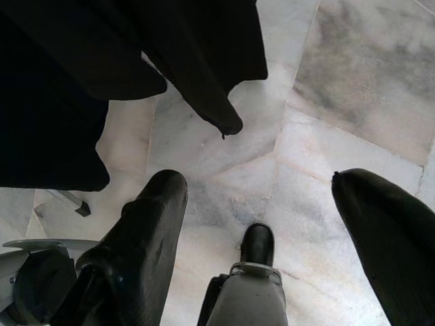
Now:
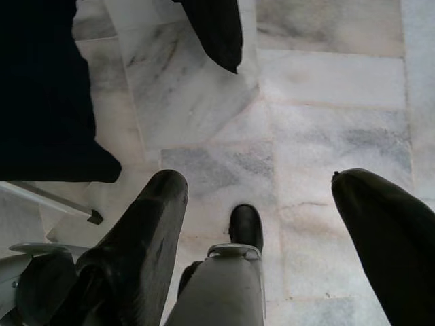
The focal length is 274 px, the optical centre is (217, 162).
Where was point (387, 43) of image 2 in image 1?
[413, 146]
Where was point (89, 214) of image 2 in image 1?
[78, 206]
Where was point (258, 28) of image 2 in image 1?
[294, 87]
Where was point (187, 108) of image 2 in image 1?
[201, 139]
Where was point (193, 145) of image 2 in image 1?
[194, 175]
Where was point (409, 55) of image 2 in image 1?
[430, 166]
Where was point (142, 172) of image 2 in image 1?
[139, 183]
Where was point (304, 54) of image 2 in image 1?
[329, 128]
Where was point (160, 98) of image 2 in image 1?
[179, 120]
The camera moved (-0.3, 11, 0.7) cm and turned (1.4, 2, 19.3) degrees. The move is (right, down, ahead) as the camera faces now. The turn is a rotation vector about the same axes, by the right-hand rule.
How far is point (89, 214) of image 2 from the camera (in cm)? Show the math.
Same point in image 1: (78, 206)
Lens distortion: small
Corrected for the turn = (78, 206) rotated by (-1.4, -2, -19.3) degrees = (89, 260)
Shift in y = 260 - 214 = 46 px
Pixels from centre = 260 - 162 = 98 px
Depth = (focal length * move down - pixels from centre * move ahead) / shift = (274 * 11 - 98 * 0.7) / 46 = (3014 - 68.6) / 46 = 2945.4 / 46 = 64.0 cm
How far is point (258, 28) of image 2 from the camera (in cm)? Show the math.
Same point in image 1: (294, 87)
Lens distortion: small
Corrected for the turn = (294, 87) rotated by (-1.4, -2, -19.3) degrees = (256, 75)
Shift in y = 75 - 28 = 47 px
Pixels from centre = 75 - 162 = -87 px
Depth = (focal length * move down - pixels from centre * move ahead) / shift = (274 * 11 - (-87) * 0.7) / 47 = (3014 - (-60.9)) / 47 = 3074.9 / 47 = 65.4 cm
